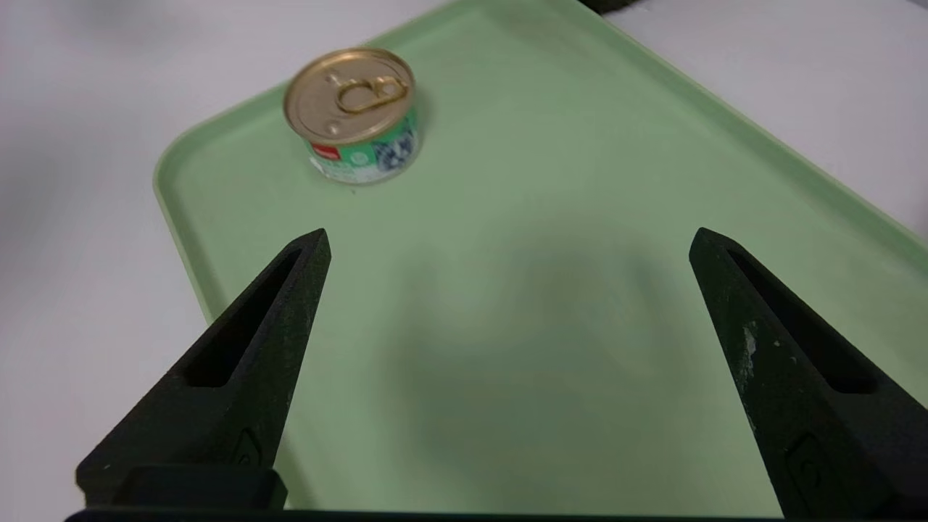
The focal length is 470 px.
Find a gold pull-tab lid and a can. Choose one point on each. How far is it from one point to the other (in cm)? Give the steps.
Gold pull-tab lid: at (388, 88), depth: about 23.5 cm
Can: at (349, 109), depth: about 23.0 cm
Offset in the image plane: about 2.2 cm
Depth offset = 23.5 - 23.0 = 0.5 cm
Total distance = sqrt(offset in the image plane^2 + depth offset^2) = sqrt(2.2^2 + 0.5^2) = 2.3 cm
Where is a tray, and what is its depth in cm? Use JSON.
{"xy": [517, 388], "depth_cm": 19.2}
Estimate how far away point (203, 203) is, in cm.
25.5
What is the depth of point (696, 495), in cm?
16.8
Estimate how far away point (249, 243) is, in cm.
23.9
